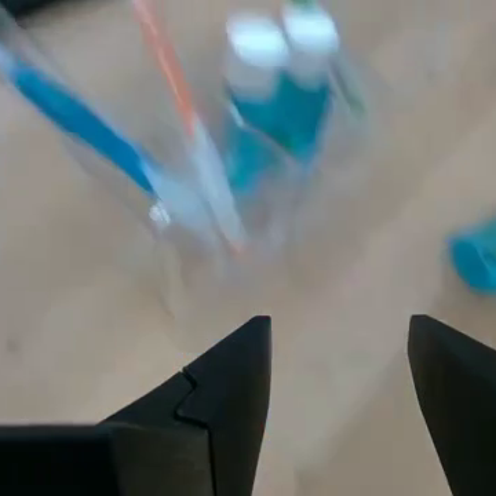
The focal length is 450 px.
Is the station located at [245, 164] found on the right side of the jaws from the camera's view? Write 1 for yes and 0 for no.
0
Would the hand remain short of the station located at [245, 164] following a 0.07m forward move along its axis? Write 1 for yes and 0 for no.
1
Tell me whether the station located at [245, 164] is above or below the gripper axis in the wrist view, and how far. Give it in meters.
Up 0.021m
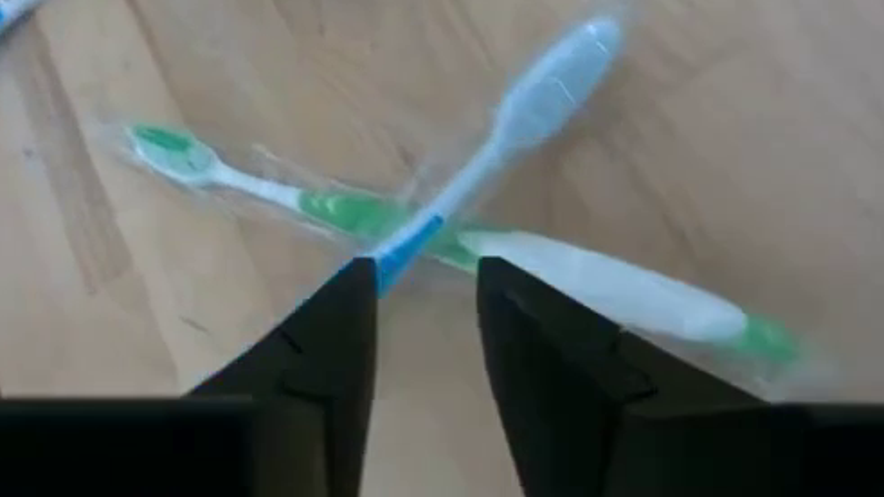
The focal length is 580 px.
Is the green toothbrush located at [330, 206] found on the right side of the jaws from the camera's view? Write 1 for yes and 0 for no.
0
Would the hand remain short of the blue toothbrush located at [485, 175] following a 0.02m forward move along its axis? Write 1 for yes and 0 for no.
1
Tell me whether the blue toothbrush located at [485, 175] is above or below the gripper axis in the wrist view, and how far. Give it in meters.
Up 0.005m
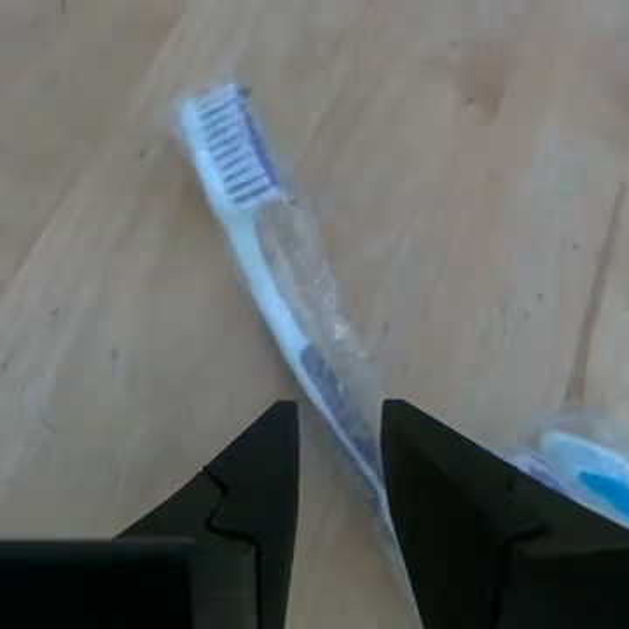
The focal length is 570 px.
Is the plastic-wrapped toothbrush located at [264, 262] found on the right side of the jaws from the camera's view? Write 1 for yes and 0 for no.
0
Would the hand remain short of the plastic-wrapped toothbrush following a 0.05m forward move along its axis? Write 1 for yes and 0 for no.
0
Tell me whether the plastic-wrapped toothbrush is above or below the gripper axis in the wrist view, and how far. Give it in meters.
Up 0.022m
